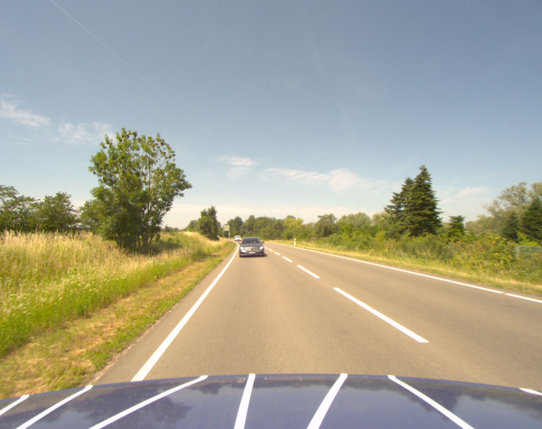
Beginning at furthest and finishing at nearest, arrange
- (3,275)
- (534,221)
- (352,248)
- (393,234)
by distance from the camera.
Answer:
1. (393,234)
2. (534,221)
3. (352,248)
4. (3,275)

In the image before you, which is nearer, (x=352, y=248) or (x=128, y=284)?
(x=128, y=284)

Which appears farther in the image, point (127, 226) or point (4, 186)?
point (4, 186)

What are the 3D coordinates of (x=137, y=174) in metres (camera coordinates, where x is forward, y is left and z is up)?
(14.71, 7.42, 2.15)

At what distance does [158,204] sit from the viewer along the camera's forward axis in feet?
56.1

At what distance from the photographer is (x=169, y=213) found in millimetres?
20339

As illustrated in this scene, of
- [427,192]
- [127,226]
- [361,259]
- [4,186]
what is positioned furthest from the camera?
[427,192]

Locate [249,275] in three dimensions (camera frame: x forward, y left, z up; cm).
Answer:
(1138, 97, -261)

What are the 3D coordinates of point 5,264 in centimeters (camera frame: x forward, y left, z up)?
(687, 732, -137)

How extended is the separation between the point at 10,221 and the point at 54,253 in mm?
26605

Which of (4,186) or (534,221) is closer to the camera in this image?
(4,186)

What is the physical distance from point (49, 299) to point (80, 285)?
1.15 metres

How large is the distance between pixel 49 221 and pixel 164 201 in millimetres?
22181

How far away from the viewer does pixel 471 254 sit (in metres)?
13.7

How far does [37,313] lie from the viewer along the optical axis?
457 cm

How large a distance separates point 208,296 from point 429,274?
8461 millimetres

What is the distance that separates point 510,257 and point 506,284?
17.6ft

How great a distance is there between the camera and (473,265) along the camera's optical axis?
1313 cm

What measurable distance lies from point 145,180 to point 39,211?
2102 cm

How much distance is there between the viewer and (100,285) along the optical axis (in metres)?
6.48

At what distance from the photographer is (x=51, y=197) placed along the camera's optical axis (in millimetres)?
29896

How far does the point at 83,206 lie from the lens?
31.8m

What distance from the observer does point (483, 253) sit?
1545 cm
